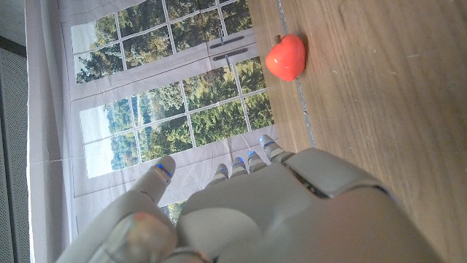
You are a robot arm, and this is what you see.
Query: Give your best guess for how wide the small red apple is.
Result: Approx. 5.3 cm
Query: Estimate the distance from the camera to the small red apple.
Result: Approx. 23.7 cm
